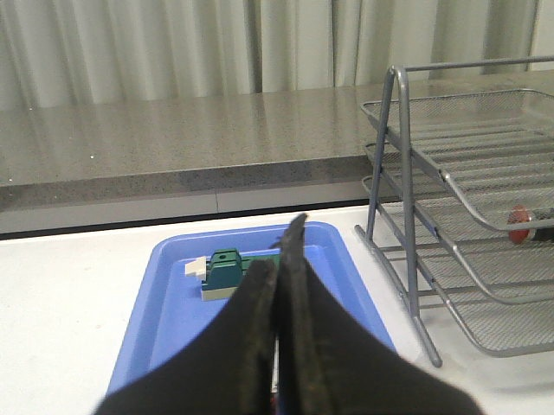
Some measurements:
> Which is further off, the spot at column 447, row 338 or the spot at column 441, row 17?
The spot at column 441, row 17 is more distant.
> Which is further off, the spot at column 112, row 209 or the spot at column 136, row 43?
The spot at column 136, row 43 is more distant.
> Which is further off, the spot at column 341, row 206 or the spot at column 126, row 19?
The spot at column 126, row 19 is more distant.
> From this vantage point, how far off is the spot at column 321, row 89?
Looks like 123.8 centimetres.
> How far is it from the spot at column 447, row 338 over to the spot at column 441, row 17?
Around 104.3 centimetres.
> Distance of the spot at column 112, row 209 relative to the spot at column 341, row 206?
Around 39.5 centimetres.
